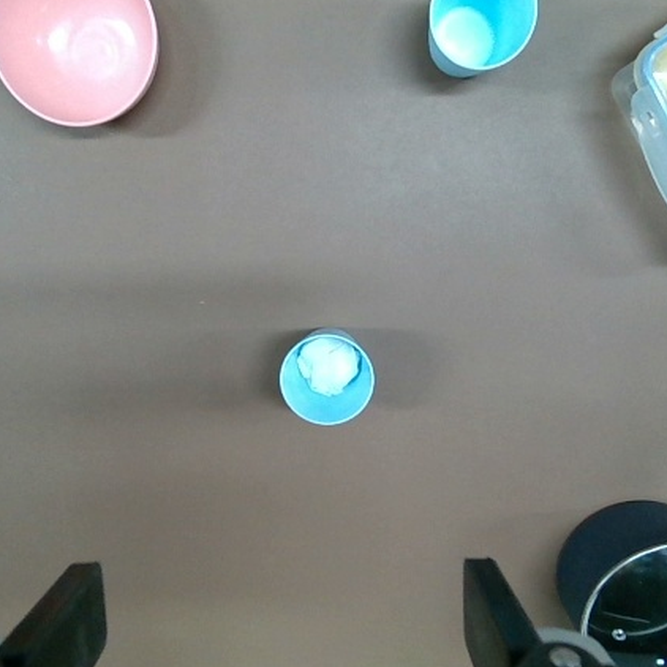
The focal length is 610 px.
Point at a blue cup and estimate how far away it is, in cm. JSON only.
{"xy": [482, 18], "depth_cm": 50.4}
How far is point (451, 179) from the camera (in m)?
0.541
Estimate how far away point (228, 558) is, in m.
0.636
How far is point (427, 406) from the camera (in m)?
0.590
